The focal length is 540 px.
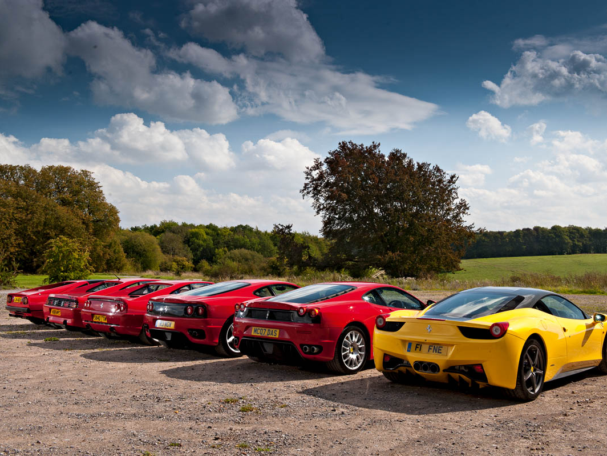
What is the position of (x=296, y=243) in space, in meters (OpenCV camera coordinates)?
(-0.57, 1.26, 43.16)

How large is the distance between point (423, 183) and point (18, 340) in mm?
34463

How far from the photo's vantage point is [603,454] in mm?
4419

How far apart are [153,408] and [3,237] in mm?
54318

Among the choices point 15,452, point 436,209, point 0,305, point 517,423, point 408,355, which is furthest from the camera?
point 436,209

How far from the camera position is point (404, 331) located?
668 centimetres

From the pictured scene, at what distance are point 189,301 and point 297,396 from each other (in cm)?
344

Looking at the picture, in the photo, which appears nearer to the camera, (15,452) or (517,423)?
(15,452)

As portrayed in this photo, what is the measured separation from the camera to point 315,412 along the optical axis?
19.0 ft

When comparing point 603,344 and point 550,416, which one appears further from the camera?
point 603,344

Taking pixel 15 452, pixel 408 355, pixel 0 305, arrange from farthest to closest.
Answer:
pixel 0 305, pixel 408 355, pixel 15 452

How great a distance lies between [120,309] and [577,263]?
2739 inches

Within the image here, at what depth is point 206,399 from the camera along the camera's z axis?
642 cm

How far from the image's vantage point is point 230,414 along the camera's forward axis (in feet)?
18.8

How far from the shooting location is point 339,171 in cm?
4244

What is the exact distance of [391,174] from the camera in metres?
41.5

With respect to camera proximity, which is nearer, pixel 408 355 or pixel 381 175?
pixel 408 355

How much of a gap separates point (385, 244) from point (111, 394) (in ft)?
120

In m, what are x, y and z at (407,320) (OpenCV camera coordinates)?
(1.31, 1.16, 6.76)

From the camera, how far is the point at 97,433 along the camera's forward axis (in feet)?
16.5

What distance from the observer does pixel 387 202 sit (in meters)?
42.0

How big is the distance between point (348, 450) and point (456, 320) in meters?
2.46

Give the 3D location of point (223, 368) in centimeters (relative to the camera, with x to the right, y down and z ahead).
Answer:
(-128, 226, 865)
